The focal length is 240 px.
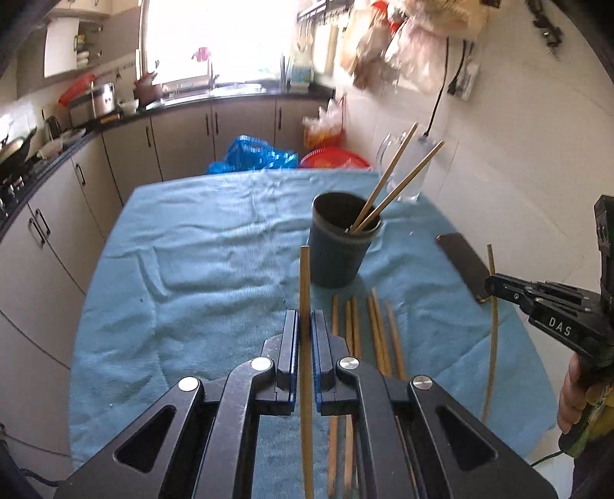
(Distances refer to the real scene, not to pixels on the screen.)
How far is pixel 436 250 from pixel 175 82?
201.8 centimetres

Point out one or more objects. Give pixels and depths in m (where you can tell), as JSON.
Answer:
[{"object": "table", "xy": [184, 238], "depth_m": 0.342}, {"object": "wooden chopstick", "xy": [305, 284]}, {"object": "white wall", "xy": [537, 173]}, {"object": "dark holder cup", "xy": [338, 250], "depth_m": 0.256}]

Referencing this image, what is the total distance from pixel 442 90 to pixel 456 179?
278mm

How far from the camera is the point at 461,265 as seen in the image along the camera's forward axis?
358 mm

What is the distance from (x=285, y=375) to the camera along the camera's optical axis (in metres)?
0.070

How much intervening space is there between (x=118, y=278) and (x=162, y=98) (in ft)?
5.513

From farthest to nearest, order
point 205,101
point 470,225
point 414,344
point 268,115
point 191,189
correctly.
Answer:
point 268,115, point 205,101, point 470,225, point 191,189, point 414,344

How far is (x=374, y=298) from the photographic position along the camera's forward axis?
30.2cm

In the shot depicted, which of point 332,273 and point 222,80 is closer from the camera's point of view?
point 332,273

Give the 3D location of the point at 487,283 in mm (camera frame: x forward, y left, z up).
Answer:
(169, -168, -26)

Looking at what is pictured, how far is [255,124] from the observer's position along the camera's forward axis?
1187 mm

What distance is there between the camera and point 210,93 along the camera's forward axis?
111.2 centimetres

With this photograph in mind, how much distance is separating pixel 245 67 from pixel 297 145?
840 mm

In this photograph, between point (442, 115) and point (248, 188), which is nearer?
point (248, 188)

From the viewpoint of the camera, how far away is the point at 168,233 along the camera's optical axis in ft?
1.139

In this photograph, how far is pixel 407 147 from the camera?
1.392 ft

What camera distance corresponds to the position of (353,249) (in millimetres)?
255

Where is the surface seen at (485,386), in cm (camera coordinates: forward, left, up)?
(20.8, -24.1, -17.5)
